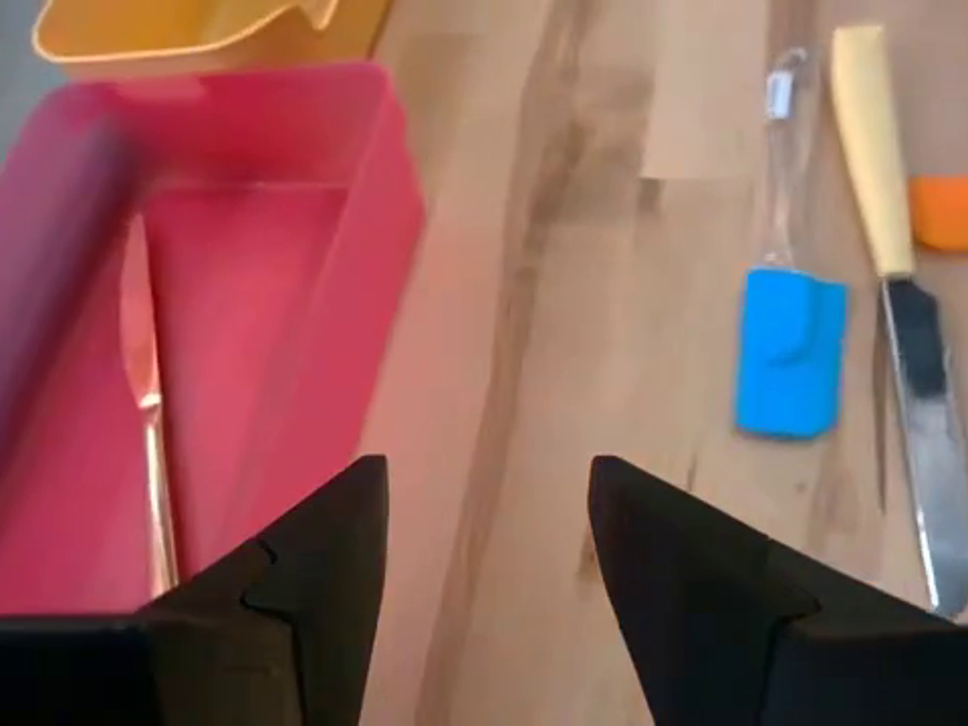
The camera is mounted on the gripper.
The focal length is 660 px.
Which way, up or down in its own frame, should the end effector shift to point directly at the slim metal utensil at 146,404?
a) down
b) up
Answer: a
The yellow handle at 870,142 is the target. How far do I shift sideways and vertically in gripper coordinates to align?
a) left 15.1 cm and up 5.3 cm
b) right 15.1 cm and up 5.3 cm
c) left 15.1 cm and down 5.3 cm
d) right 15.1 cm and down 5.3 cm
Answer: b
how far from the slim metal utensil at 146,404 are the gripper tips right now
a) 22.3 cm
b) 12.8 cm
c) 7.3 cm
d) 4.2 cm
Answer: a
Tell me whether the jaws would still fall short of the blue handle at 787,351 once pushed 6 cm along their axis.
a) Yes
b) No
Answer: a
